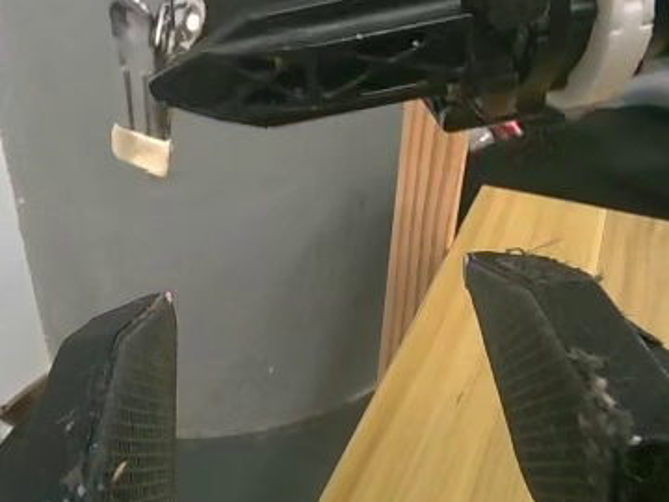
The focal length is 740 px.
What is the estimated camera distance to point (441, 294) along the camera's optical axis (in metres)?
0.528

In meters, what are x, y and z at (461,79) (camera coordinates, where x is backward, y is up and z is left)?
(-0.176, 0.041, -0.030)

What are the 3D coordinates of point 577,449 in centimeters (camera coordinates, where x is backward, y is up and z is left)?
(-7.3, -1.9, -2.3)

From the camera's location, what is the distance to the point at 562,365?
0.248 ft

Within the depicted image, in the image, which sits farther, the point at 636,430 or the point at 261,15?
the point at 261,15

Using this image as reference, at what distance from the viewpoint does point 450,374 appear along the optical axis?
1.486ft

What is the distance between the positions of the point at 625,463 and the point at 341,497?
0.320 metres

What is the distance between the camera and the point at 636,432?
6.6 centimetres

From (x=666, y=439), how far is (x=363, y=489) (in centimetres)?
32.7

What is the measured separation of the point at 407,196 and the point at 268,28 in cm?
48.1

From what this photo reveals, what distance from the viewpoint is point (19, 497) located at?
63 millimetres

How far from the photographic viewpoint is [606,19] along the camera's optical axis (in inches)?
6.90

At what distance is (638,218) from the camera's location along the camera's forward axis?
0.589m

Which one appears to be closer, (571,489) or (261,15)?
(571,489)

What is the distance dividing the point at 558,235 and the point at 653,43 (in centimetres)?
41.4

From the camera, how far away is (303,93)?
16.4 cm

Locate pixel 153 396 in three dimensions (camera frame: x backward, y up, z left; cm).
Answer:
(-8.7, -1.8, 2.2)

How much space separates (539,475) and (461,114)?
0.121 meters

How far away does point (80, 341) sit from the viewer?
8.5cm

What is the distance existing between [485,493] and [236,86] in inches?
11.59
